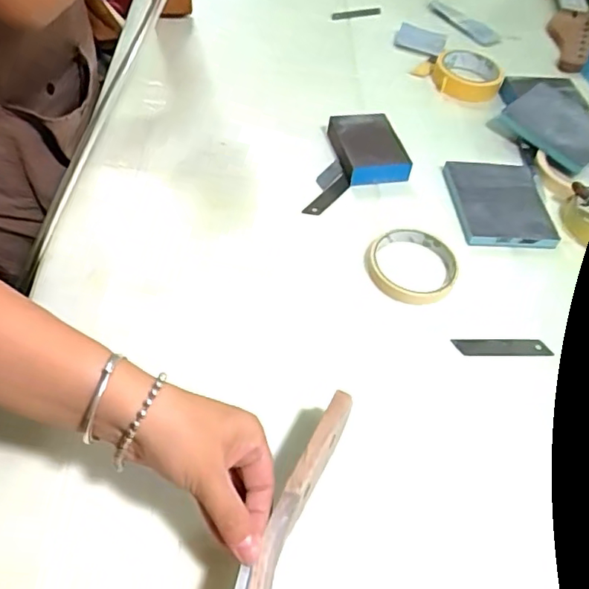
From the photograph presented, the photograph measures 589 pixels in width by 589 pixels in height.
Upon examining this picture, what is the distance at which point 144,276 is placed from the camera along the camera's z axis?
51.9 cm

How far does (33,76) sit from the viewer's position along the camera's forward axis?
0.564m

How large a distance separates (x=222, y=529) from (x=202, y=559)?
0.278 ft

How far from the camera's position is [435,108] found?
0.746 metres

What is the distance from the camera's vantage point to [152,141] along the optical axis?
0.628 meters

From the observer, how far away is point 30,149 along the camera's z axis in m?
0.595

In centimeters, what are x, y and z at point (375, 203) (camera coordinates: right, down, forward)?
(8.7, -9.8, 60.7)

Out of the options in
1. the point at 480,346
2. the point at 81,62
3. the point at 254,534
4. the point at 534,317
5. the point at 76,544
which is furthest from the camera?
the point at 81,62

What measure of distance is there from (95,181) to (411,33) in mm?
495

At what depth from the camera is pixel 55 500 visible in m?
0.390

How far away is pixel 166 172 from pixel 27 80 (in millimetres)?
158

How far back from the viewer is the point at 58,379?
0.306 meters

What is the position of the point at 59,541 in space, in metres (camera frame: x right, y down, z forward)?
(-0.156, 0.164, 0.375)

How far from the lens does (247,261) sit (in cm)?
54.4

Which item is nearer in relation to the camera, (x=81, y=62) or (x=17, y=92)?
(x=17, y=92)

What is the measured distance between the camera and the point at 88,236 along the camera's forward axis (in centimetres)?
53.4

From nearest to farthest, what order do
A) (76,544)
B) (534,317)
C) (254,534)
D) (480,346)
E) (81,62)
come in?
1. (254,534)
2. (76,544)
3. (480,346)
4. (534,317)
5. (81,62)

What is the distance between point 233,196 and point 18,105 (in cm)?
22.7

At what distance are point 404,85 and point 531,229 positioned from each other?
30.3 cm

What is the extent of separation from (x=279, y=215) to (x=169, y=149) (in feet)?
0.493

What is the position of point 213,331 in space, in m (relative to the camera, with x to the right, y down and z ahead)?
(-0.074, 0.034, 0.517)

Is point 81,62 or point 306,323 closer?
point 306,323
